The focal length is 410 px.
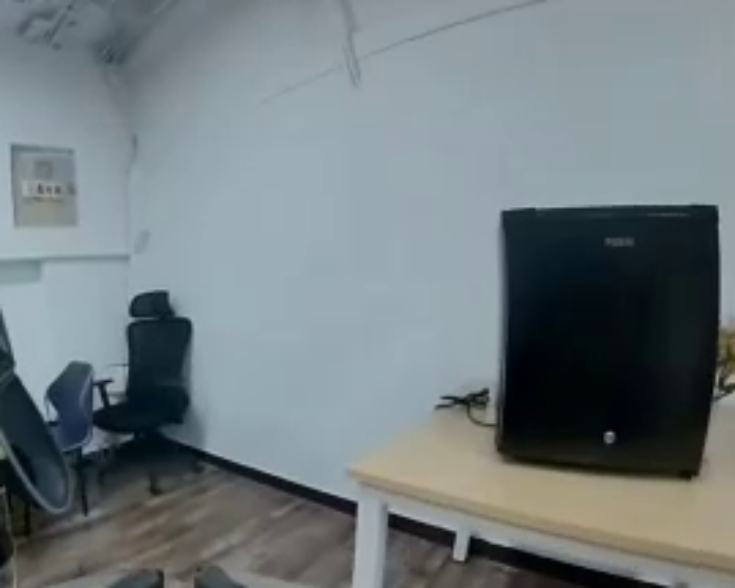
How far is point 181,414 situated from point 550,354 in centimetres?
213.7

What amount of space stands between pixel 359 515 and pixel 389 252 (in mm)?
1227

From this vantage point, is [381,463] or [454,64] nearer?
[381,463]

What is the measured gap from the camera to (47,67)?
2.14m

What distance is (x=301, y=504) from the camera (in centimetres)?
201.4

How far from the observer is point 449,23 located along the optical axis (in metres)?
1.73

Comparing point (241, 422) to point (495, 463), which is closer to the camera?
point (495, 463)

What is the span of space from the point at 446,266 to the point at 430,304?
164 millimetres

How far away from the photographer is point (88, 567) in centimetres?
117.8

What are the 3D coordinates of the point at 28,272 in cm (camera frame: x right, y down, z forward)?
(-200.9, -21.9, 196.7)

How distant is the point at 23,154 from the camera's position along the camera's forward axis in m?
1.97

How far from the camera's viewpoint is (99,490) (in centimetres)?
182.6

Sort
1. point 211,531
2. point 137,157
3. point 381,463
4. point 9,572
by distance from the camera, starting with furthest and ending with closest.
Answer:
point 137,157 > point 211,531 > point 9,572 > point 381,463

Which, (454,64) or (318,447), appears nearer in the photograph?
(454,64)

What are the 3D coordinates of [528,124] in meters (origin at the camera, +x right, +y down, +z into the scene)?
(0.620, -0.618, 1.627)

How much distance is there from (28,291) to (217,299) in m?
1.22

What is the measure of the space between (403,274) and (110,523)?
1815 mm

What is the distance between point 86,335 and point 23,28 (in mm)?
2182

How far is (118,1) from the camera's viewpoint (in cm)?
217.7

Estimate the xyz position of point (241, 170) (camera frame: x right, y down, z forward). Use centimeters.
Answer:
(-64.3, -69.3, 222.1)

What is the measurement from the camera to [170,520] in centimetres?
167.1

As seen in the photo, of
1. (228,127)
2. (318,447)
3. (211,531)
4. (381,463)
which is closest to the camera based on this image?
(381,463)

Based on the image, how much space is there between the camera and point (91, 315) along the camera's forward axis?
91.76 inches
